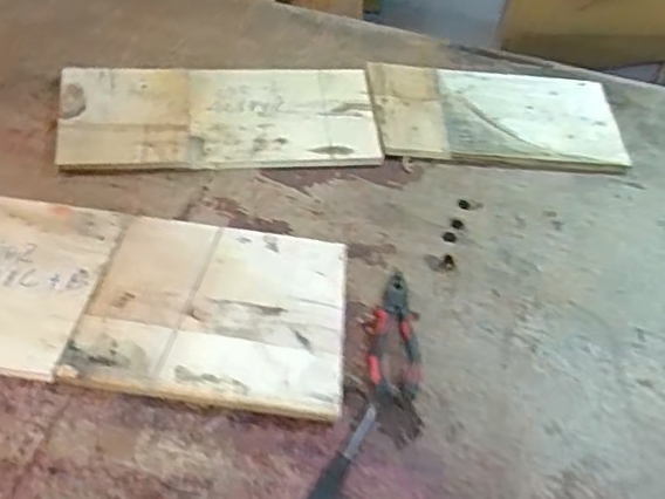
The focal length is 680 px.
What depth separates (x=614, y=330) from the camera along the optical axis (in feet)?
2.591

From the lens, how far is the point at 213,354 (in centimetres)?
73.3

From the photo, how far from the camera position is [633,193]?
0.956 meters

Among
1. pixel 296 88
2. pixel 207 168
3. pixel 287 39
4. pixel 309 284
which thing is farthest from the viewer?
pixel 287 39

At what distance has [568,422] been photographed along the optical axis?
70.9cm

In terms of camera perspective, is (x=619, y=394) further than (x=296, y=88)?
No

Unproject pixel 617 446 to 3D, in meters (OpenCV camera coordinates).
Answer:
(0.290, 0.201, 0.696)

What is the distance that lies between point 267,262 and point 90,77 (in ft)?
1.588

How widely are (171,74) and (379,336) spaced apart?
1.956 ft

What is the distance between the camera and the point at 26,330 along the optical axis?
0.735 m

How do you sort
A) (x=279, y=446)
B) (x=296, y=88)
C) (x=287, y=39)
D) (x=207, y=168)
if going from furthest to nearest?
(x=287, y=39) → (x=296, y=88) → (x=207, y=168) → (x=279, y=446)

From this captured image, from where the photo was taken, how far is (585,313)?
0.807 metres

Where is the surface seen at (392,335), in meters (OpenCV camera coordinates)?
(0.068, 0.097, 0.770)

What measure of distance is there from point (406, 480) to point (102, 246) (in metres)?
0.455

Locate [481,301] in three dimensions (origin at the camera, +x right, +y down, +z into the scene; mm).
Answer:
(179, 62, 819)

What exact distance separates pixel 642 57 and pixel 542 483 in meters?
1.212

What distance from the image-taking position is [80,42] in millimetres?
1207

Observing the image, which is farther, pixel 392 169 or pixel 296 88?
pixel 296 88

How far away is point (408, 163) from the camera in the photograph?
0.994 meters

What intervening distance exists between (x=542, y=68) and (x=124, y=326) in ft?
2.571

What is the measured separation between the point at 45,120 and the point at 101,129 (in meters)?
0.094

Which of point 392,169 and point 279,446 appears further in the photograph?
point 392,169

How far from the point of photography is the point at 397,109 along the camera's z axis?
1.082 meters
